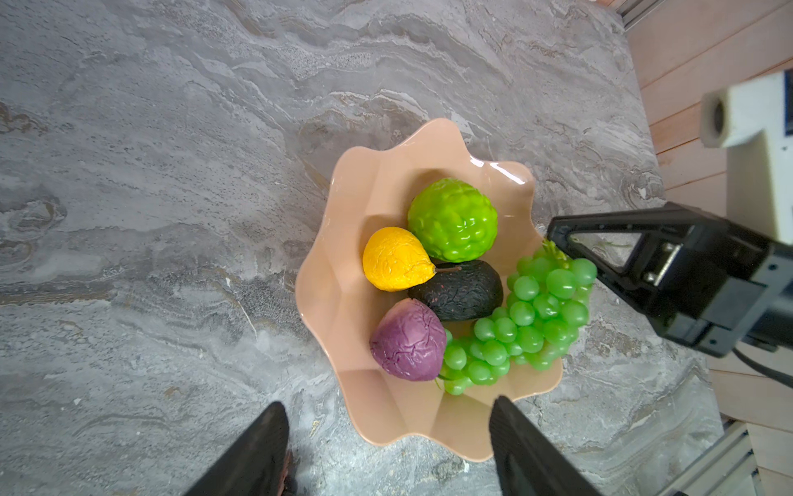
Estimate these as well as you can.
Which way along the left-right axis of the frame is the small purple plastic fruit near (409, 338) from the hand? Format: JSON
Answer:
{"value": "right"}
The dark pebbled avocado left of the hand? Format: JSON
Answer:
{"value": false}
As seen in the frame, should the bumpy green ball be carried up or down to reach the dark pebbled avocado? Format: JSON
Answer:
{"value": "down"}
